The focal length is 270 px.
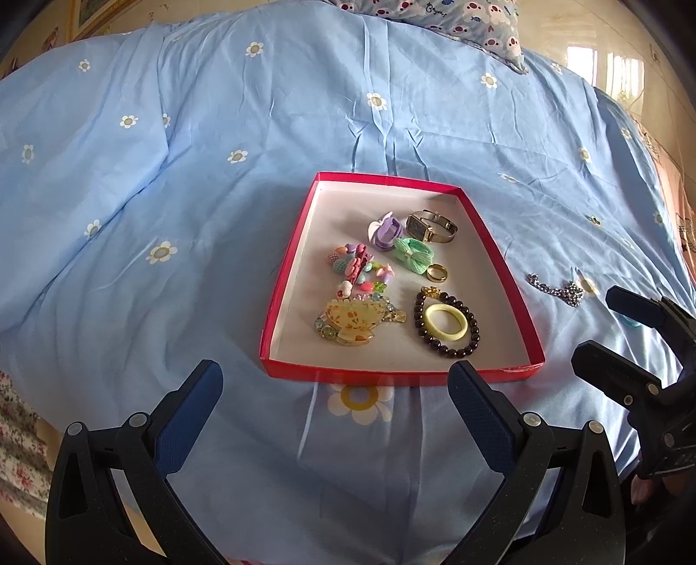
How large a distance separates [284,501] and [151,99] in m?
0.869

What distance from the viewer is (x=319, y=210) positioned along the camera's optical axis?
1.092 feet

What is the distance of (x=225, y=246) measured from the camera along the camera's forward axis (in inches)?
12.61

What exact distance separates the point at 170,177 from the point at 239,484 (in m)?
0.623

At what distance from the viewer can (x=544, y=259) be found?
0.278 meters

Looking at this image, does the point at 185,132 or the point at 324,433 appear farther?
the point at 185,132

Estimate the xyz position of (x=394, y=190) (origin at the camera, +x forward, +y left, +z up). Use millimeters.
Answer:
(359, -84, 136)

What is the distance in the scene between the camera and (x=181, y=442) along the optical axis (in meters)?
0.064

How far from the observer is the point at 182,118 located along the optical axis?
0.520 meters

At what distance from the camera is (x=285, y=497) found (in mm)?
139

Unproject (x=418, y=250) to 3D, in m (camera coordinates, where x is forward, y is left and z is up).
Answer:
(0.272, -0.087, 0.037)

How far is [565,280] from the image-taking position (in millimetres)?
247

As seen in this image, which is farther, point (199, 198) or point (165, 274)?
point (199, 198)

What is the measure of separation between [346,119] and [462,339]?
0.508m

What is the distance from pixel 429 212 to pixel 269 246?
204mm

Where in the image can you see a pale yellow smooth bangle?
(445,322)

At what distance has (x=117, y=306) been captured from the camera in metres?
0.251

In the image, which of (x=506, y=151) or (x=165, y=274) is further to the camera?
(x=506, y=151)
